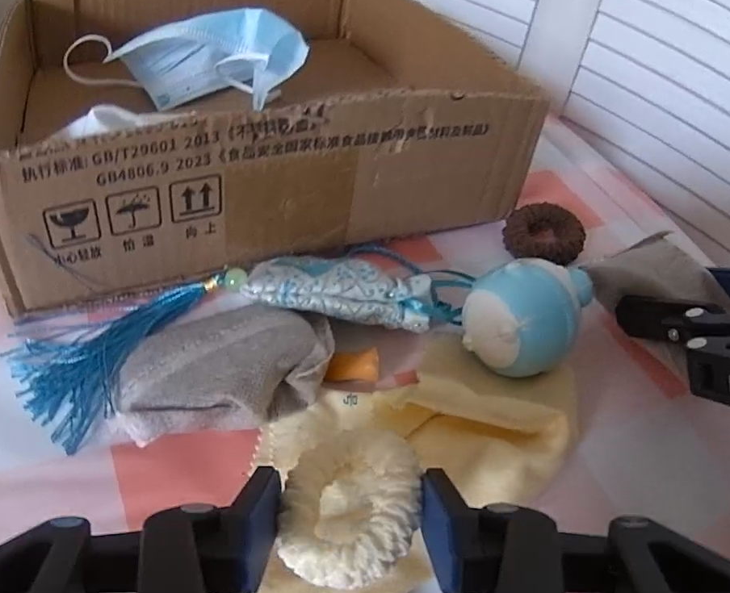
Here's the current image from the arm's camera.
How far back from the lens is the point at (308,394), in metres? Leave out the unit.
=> 0.205
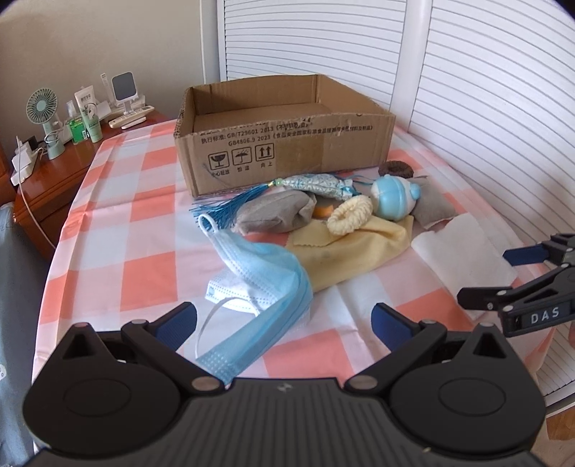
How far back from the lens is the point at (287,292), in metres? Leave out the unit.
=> 0.158
